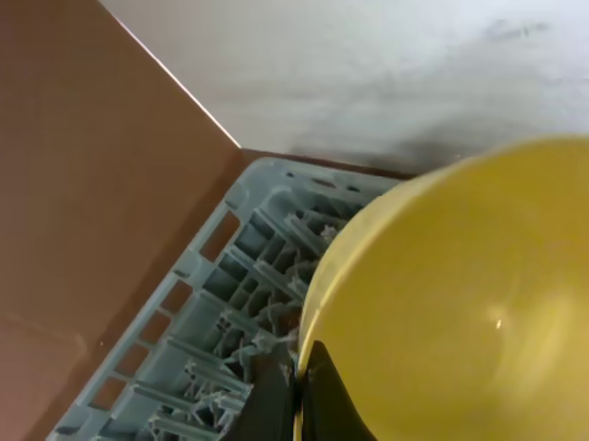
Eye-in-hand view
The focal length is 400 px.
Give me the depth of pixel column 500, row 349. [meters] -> 0.153 meters
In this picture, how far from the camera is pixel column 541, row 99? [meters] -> 0.278 meters
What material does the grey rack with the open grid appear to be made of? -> Plastic
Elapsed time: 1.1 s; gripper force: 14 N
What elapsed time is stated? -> 1.1 s
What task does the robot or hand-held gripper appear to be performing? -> Handling a yellow dish at a rack
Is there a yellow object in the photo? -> Yes, there is a yellow object in the photo.
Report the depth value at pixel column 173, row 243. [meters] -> 0.678 meters
